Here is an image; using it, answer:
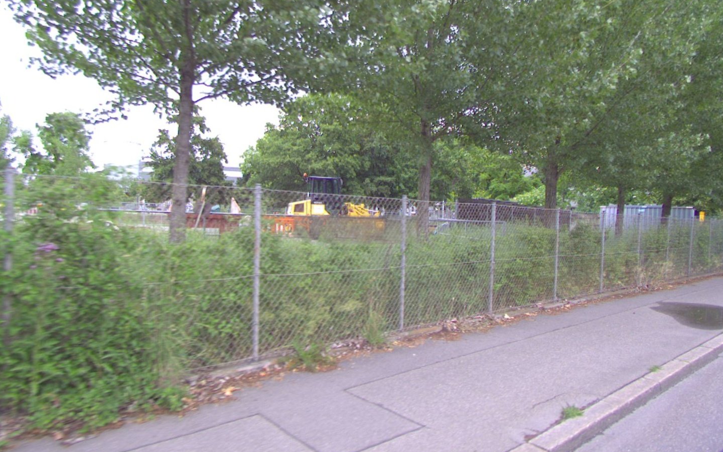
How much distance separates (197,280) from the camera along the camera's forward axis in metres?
4.36

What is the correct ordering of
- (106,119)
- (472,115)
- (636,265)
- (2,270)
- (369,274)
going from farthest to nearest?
(636,265) > (472,115) > (369,274) > (106,119) > (2,270)

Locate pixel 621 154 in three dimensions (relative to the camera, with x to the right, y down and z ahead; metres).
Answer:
(5.62, -1.50, 11.46)

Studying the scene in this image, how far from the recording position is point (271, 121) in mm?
47934

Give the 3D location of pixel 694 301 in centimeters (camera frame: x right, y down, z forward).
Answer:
(609, 133, 983)

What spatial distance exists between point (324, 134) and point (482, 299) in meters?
36.1

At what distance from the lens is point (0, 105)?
3650cm

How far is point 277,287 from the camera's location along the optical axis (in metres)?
5.22

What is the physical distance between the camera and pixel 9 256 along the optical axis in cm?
309

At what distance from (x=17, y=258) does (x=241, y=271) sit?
195 cm

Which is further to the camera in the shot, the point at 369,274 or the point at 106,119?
the point at 369,274

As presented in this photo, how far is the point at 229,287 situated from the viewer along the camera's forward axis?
446 centimetres

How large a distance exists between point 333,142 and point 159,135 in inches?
708

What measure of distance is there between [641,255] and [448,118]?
525 centimetres

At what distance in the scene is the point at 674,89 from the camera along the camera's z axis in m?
11.2

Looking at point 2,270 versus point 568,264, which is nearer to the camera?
point 2,270

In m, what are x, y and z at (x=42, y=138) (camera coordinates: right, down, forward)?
(-35.06, -9.23, 51.84)

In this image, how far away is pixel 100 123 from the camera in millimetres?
4828

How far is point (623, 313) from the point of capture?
8.19 m

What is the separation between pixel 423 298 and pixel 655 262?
332 inches

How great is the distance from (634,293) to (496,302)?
4.23 meters

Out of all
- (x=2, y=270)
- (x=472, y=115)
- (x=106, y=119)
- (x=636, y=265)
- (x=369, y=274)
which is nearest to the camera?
(x=2, y=270)
